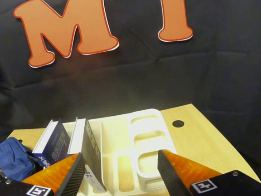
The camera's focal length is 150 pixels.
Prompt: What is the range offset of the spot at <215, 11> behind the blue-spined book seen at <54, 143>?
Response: 15.6 cm.

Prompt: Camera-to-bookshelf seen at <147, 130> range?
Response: 39.1 cm.

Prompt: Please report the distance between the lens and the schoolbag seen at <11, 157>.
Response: 36.8 cm.

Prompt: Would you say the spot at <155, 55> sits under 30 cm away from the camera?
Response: No.

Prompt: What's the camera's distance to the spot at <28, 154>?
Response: 40.6 cm.

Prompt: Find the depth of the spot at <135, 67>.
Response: 56.9 cm.

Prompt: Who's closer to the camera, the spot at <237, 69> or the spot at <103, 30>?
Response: The spot at <103, 30>.

